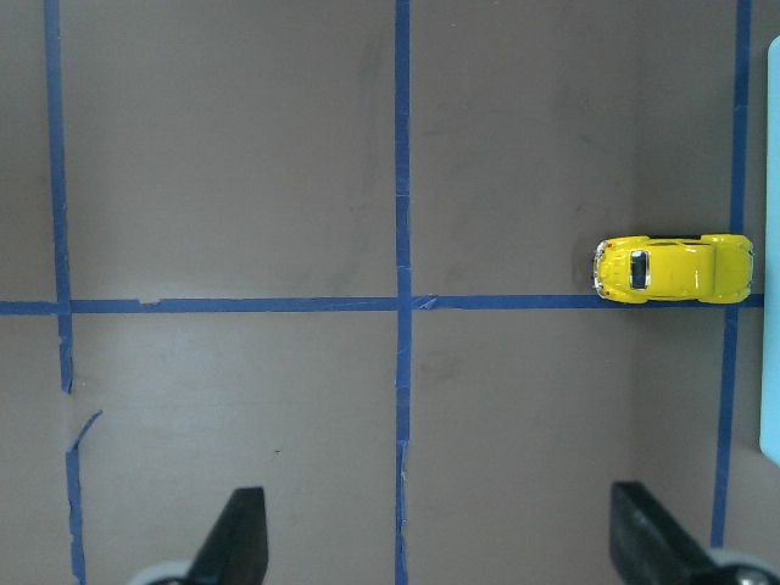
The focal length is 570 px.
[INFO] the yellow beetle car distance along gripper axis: 22.3 cm.
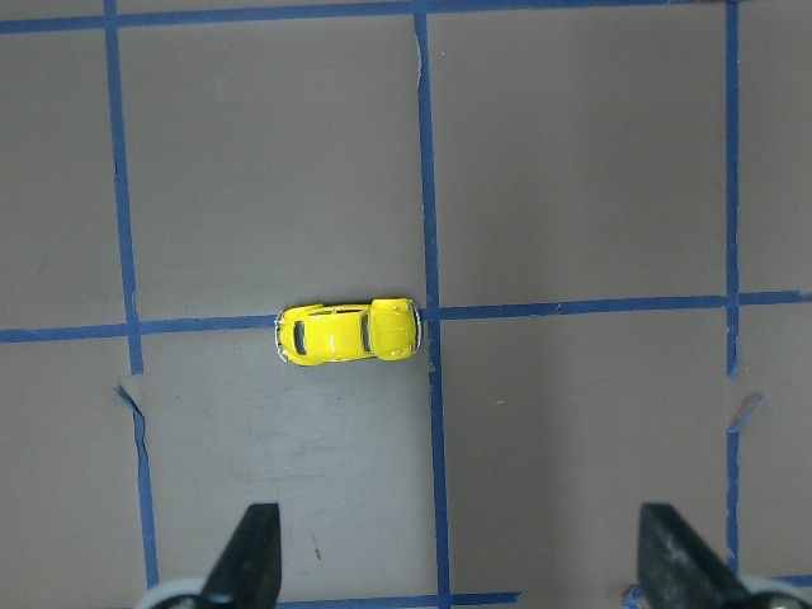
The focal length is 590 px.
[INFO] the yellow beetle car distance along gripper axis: 28.0 cm.
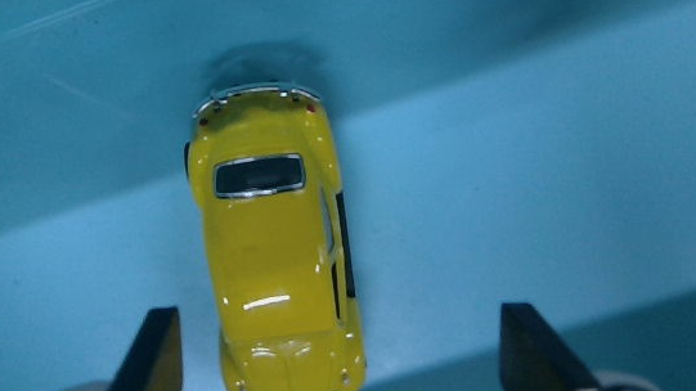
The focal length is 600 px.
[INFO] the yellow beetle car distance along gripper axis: 1.7 cm.
